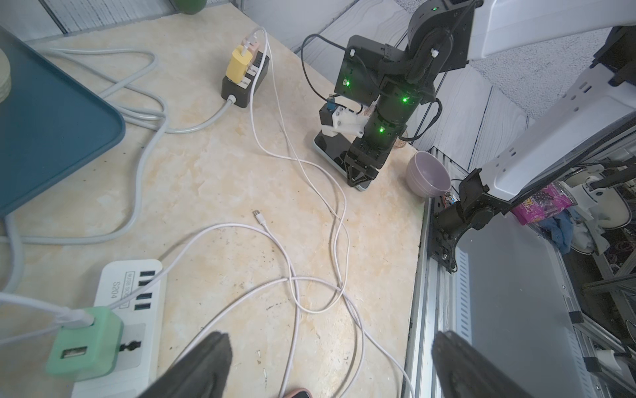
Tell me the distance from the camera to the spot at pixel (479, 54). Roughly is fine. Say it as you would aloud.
Ten inches.
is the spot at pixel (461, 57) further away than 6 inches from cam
Yes.
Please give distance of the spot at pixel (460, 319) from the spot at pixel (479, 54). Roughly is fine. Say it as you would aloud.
Sixteen inches.
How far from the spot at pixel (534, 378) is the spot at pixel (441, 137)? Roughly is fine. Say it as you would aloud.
Twenty-three inches.
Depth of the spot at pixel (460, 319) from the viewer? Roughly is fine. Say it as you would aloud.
Seventeen inches.
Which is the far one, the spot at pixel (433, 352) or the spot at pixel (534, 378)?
The spot at pixel (534, 378).
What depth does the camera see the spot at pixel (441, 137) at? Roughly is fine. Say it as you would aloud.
Twenty-eight inches.
